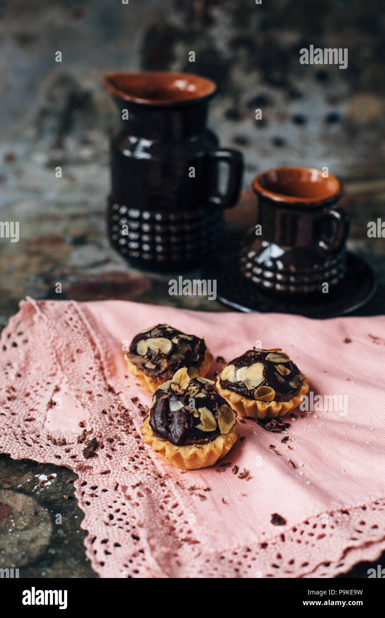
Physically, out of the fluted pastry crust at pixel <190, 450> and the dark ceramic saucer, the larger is the dark ceramic saucer.
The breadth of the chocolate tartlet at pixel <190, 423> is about 6.1 centimetres.
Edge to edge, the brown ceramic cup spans 7.6 centimetres.
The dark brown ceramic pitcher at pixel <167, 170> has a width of 10.6 centimetres.
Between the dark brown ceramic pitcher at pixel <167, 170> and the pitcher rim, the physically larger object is the dark brown ceramic pitcher.
